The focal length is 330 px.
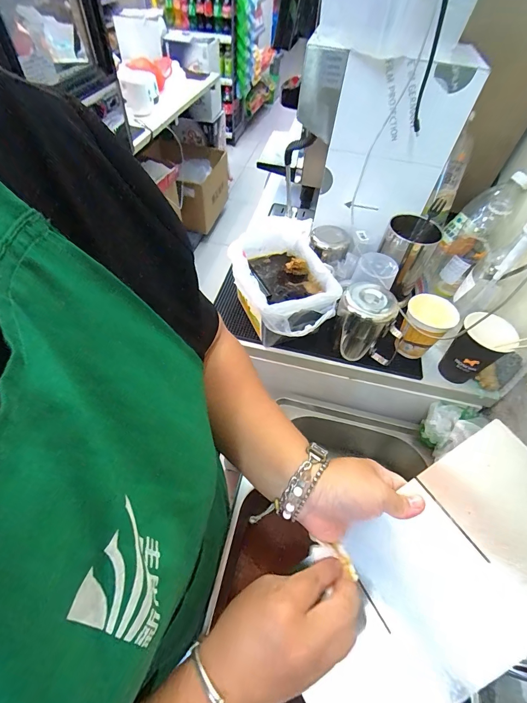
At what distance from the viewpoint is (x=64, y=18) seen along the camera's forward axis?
88.0cm

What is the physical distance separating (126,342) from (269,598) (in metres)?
0.213

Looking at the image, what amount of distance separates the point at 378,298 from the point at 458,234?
0.322 m

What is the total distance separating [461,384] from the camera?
642 mm

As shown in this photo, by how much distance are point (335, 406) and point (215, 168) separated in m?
2.283

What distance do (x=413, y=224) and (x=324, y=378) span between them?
0.379 meters

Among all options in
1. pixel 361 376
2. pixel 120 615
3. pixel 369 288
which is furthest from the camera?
pixel 361 376

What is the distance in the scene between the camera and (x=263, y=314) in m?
0.554

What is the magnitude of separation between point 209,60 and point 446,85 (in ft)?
7.217

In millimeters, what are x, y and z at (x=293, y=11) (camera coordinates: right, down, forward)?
(64, -713, 683)

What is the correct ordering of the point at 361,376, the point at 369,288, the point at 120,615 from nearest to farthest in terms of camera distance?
the point at 120,615
the point at 369,288
the point at 361,376

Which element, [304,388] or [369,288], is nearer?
[369,288]

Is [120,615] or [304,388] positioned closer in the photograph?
[120,615]

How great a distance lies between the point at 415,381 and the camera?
64.0 centimetres

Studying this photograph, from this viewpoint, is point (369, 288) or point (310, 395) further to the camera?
point (310, 395)

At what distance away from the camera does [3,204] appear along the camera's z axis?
0.149 m

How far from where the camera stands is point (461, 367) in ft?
1.978

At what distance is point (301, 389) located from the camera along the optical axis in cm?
71.0

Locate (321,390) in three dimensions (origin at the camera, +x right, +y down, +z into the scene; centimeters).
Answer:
(12.5, 8.4, 70.2)

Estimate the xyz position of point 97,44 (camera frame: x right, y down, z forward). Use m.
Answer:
(-0.449, -0.830, 0.882)

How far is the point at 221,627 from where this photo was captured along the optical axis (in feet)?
0.814

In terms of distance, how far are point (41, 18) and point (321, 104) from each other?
0.863m

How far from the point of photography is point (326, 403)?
0.714m
